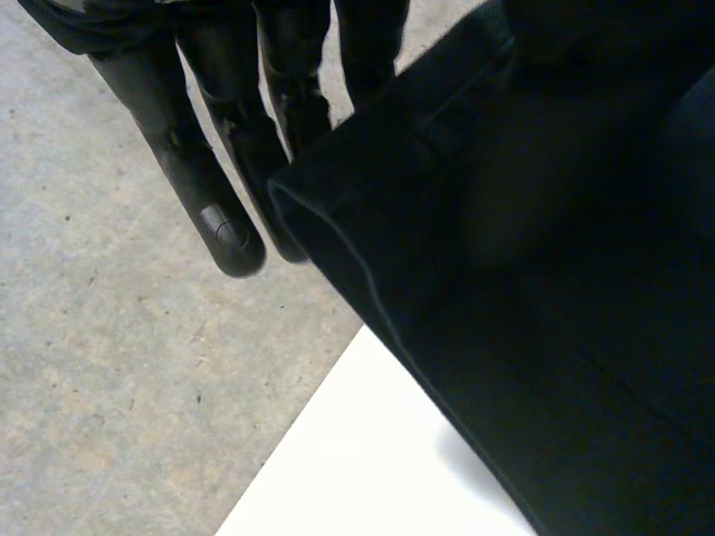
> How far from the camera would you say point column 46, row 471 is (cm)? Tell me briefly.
About 42.6 centimetres.
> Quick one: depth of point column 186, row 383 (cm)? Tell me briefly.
Around 46.2 centimetres.
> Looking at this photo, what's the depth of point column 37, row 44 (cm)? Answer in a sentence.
I'd estimate 44.5 centimetres.
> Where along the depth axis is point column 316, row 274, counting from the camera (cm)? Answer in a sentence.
The depth is 50.3 centimetres.
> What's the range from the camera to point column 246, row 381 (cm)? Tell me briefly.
47.8 centimetres.
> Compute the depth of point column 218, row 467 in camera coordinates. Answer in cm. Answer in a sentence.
I'd say 46.6 centimetres.
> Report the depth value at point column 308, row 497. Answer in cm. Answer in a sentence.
It's roughly 31.1 centimetres from the lens.
